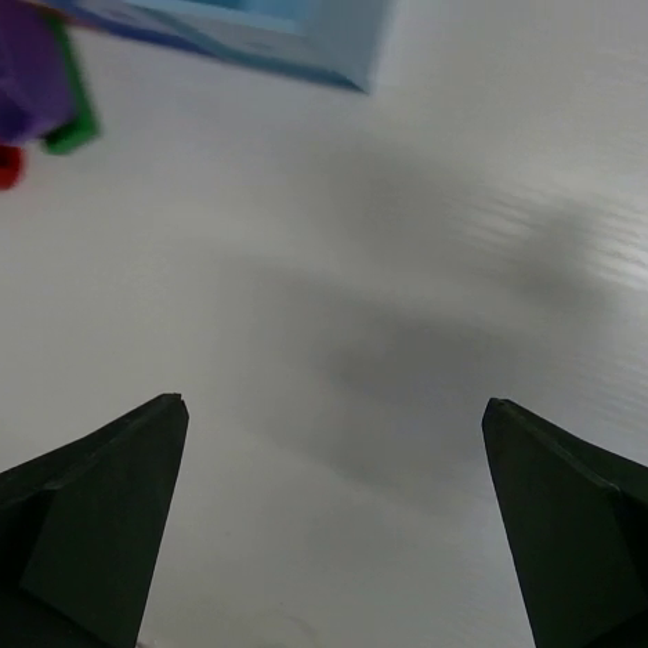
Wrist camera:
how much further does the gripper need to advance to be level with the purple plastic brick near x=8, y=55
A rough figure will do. Around 18 cm to go.
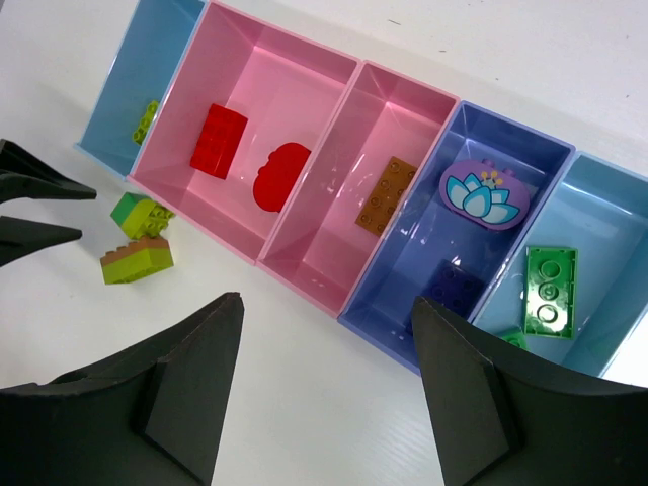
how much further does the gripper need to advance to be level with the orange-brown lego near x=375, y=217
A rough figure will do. Around 15 cm to go.
